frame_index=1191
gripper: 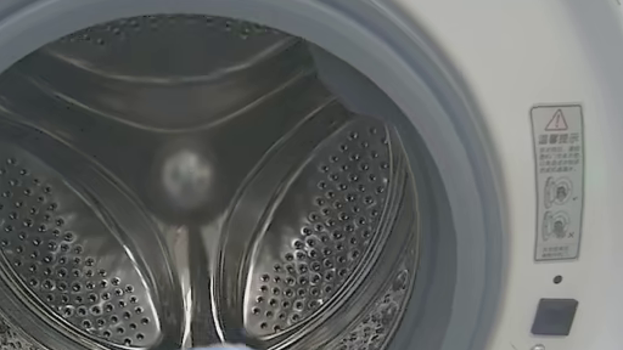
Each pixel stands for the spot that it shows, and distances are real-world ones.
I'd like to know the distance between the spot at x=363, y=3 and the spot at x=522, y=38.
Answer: ~72 millimetres
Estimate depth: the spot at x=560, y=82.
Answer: ~296 millimetres
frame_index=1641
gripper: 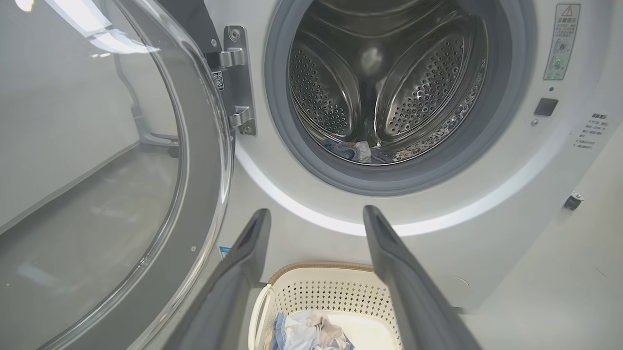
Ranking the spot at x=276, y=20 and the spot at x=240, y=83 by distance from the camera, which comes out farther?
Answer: The spot at x=240, y=83
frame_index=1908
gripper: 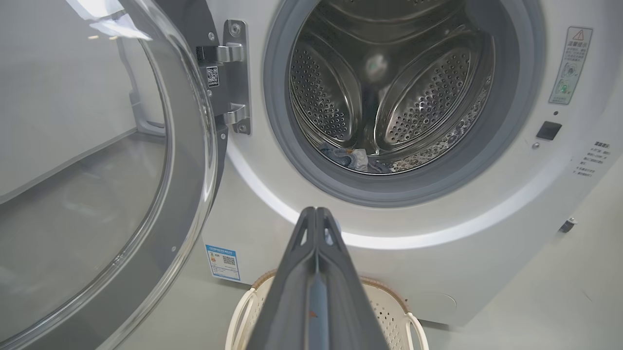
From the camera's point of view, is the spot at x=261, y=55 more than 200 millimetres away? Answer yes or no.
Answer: Yes
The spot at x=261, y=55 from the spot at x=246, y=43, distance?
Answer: ~22 millimetres
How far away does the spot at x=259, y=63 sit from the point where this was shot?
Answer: ~291 millimetres
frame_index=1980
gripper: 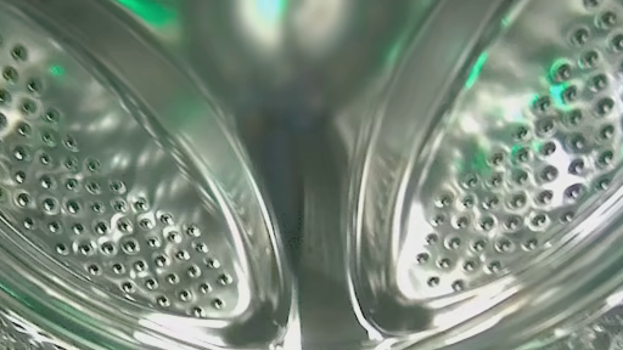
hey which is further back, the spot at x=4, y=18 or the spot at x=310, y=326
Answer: The spot at x=310, y=326
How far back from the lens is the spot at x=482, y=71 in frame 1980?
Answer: ~315 millimetres
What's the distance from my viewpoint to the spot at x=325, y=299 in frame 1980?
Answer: ~343 millimetres
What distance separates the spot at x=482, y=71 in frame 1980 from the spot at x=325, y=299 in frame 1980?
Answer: ~141 millimetres
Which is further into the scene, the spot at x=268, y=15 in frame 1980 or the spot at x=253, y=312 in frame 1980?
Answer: The spot at x=253, y=312 in frame 1980
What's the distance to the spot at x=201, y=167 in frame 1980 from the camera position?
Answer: ~319 millimetres
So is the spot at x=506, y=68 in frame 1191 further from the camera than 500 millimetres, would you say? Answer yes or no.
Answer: No
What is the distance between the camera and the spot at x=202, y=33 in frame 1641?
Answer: ~250 millimetres
